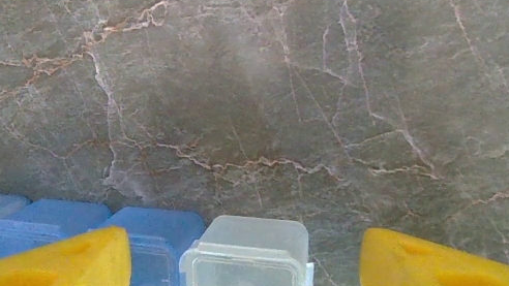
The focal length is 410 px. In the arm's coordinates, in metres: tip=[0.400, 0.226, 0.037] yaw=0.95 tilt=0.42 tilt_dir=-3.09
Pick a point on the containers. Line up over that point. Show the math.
Containers: at (152, 266)
Where the gripper would land: (245, 248)
Gap right in the image ≈ -0.023 m
Gap up in the image ≈ -0.006 m
Image right, in the arm's axes = (cos(yaw), sin(yaw)) = (cos(0.95), sin(0.95)) = (0.582, 0.813)
Image up, in the arm's axes = (-sin(yaw), cos(yaw)) = (-0.813, 0.582)
Move = gap right * image right + gap up * image up = -0.023 * (0.582, 0.813) + (-0.006) * (-0.813, 0.582) = (-0.009, -0.022) m
New position = tip + move = (0.400, 0.226) + (-0.009, -0.022) = (0.391, 0.204) m
Length of the move = sqrt((-0.009)^2 + (-0.022)^2) = 0.024 m
Lined up before the move (within 0.02 m)? 0.024 >= 0.02, so no
